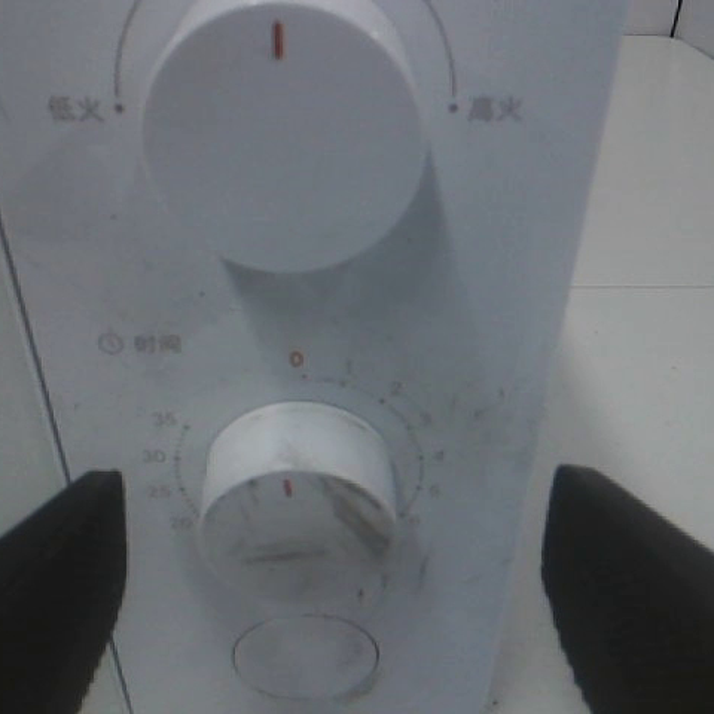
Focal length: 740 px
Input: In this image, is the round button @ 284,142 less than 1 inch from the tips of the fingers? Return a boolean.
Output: false
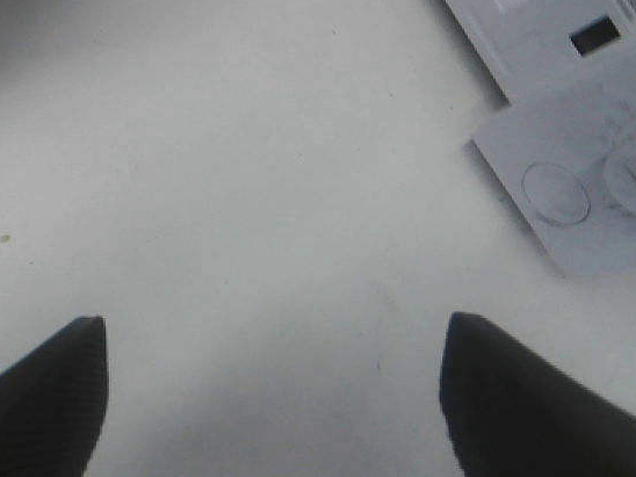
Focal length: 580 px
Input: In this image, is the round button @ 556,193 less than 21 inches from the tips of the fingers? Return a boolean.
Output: true
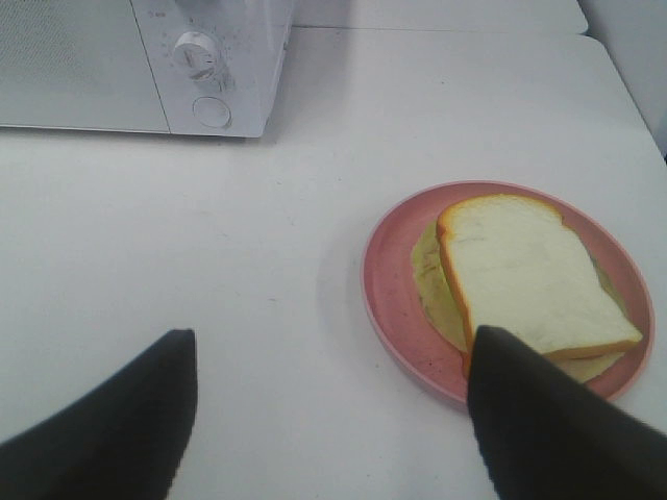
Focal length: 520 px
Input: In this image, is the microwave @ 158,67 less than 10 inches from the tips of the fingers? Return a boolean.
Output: false
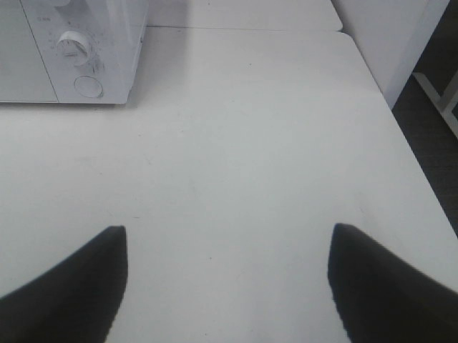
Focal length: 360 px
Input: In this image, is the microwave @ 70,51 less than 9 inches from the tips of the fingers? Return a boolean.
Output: false
